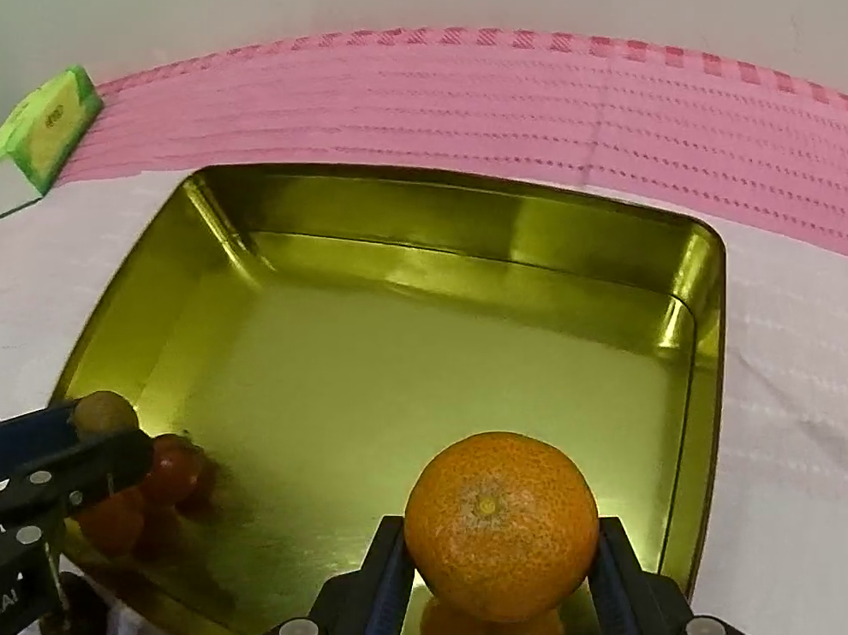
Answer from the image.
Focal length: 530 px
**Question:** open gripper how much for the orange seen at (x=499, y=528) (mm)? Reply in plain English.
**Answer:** Approximately 40mm.

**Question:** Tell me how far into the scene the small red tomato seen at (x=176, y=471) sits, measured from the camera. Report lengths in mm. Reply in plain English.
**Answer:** The depth is 172mm.

